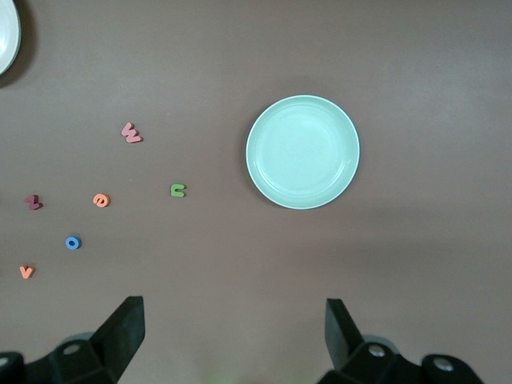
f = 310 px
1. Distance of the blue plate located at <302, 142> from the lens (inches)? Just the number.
21.8
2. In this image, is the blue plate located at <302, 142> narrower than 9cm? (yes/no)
No
